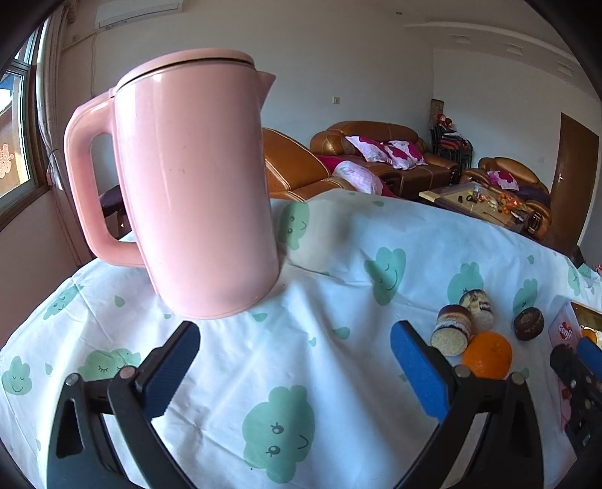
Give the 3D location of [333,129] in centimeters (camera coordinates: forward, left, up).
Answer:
(229.6, -44.6, 144.9)

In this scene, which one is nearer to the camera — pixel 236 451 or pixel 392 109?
pixel 236 451

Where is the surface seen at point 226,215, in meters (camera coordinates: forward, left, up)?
(0.167, 0.051, 0.032)

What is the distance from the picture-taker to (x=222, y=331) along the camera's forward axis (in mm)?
185

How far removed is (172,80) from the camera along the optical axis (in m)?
0.096

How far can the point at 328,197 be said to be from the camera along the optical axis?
10.04 inches

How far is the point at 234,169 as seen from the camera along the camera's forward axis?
6.14 inches

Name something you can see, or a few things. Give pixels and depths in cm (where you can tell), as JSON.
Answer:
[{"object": "pale curtain", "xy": [53, 124]}, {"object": "wood-framed window", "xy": [16, 138]}, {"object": "pink kettle", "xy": [196, 180], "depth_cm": 14.1}]

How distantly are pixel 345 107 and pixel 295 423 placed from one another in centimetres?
303.3

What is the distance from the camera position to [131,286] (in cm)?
20.3

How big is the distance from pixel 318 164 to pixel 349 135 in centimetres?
155.6

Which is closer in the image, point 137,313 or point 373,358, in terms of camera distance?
point 373,358

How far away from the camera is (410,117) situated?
293.9 centimetres

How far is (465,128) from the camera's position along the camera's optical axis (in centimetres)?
279.7

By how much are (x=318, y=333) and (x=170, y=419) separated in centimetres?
13.0

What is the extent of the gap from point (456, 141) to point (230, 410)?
13.887 feet

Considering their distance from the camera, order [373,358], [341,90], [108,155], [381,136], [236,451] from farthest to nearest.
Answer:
[381,136] → [341,90] → [108,155] → [373,358] → [236,451]

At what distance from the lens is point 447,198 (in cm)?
136.2
